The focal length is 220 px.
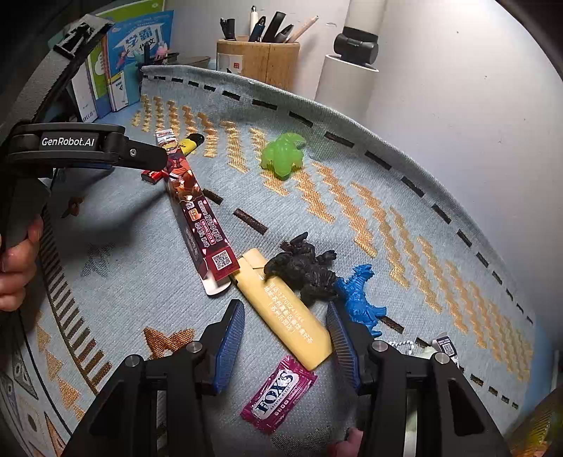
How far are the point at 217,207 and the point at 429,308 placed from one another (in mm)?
182

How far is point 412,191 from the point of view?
16.7 cm

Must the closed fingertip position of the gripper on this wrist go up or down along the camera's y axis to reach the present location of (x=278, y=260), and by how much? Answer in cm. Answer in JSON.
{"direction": "up", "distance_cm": 3.0}

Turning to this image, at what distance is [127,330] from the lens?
0.105 meters

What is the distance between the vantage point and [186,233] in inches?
5.46

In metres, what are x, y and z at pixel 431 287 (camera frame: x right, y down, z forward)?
(0.124, 0.032, 0.150)

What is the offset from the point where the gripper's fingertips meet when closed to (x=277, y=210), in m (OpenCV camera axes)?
(-0.006, -0.063, 0.018)

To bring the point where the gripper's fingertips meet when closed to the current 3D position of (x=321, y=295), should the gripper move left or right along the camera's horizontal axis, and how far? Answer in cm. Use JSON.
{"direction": "right", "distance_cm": 2.1}

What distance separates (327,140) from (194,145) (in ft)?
0.451

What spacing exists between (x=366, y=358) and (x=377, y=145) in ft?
0.514

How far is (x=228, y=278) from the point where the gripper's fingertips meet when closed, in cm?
4.0

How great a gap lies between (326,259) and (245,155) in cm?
11.8

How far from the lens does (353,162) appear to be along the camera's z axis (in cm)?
17.7

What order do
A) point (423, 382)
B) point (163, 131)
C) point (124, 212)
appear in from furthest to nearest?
point (163, 131) → point (124, 212) → point (423, 382)

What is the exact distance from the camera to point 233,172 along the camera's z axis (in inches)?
6.49

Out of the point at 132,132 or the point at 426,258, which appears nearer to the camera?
the point at 426,258

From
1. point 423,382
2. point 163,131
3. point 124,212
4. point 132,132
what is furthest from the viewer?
point 132,132

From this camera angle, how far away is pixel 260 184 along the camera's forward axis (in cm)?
16.0

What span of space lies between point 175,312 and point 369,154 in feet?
0.631

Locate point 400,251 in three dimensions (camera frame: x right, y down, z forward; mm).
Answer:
(94, 2, 158)

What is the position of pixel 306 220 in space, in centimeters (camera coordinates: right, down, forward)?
(1.5, -1.9, 14.6)

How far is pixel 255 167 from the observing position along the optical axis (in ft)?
0.562

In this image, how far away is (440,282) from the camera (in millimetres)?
154

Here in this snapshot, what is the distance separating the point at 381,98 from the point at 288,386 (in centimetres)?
26.5

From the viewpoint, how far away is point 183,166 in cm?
15.3

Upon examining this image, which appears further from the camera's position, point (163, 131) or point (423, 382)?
point (163, 131)
